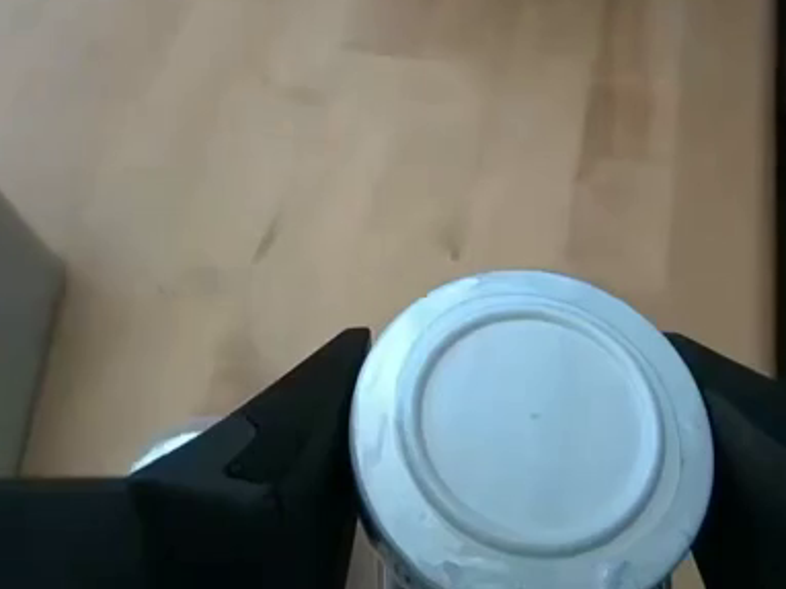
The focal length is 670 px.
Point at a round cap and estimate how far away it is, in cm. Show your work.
Location: (530, 425)
Opposite edges: (351, 440), (709, 440)
Apparent size = 709 - 351 = 358 px
Real size: about 4.3 cm
Depth = focal length * real size / apparent size = 670 * 4.3 / 358 = 8.0 cm
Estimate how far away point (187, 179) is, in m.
0.334
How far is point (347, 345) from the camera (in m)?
0.098
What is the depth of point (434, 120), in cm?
34.8
